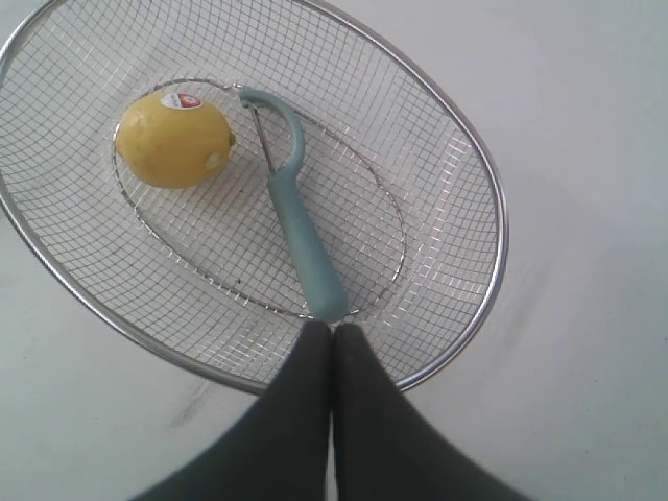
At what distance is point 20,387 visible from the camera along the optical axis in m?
0.324

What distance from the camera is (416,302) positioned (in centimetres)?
33.3

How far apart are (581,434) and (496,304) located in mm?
91

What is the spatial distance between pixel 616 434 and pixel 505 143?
19.5cm

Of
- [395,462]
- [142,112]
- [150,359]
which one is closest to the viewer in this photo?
[395,462]

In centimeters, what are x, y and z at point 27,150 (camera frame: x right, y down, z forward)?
(-20.9, -5.2, 35.5)

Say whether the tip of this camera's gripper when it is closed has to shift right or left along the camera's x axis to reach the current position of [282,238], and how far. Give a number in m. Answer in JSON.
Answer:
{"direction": "left", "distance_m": 0.033}

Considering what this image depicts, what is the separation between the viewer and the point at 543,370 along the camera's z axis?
1.065 feet

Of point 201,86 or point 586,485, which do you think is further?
point 201,86

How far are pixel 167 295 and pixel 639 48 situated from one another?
1.207 ft

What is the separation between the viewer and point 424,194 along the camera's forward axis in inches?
13.57

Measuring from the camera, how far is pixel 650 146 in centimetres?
35.3

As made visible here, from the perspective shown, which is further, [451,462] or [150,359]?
[150,359]

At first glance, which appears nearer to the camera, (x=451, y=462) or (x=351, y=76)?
(x=451, y=462)

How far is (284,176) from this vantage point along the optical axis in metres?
0.323

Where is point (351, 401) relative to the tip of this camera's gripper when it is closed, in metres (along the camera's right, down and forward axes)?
(0.003, -0.004, -0.036)

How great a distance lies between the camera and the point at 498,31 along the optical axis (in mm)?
371

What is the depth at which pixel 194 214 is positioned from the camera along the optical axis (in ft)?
1.136

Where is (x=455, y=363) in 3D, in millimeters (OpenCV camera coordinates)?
(77, 86, 326)

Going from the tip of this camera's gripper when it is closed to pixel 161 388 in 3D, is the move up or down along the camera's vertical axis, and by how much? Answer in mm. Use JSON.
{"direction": "down", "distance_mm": 69}

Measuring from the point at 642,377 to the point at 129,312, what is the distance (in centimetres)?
32.5

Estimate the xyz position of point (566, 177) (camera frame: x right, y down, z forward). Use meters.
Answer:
(0.157, -0.033, 0.349)

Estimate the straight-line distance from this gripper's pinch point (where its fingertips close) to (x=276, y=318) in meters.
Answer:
0.216

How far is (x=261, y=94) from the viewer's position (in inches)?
13.55

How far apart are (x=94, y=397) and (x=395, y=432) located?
0.303 metres

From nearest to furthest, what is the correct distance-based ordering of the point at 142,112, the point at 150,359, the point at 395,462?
the point at 395,462, the point at 142,112, the point at 150,359

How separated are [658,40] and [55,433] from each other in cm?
48.0
